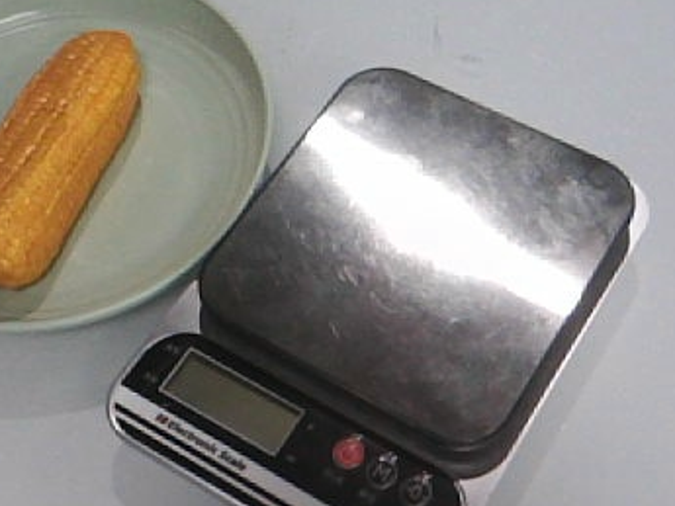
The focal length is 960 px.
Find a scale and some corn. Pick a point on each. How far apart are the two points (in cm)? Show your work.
Scale: at (360, 354), depth ≈ 36.0 cm
Corn: at (16, 202), depth ≈ 38.6 cm
Gap across the image ≈ 15.0 cm
Depth gap = 38.6 − 36.0 = 2.6 cm
Straight-line distance = √(gap across the image² + depth gap²) = √(15.0² + 2.6²) = 15.2 cm
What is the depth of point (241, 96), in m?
0.45
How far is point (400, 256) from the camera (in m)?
0.38
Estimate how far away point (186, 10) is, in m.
0.46
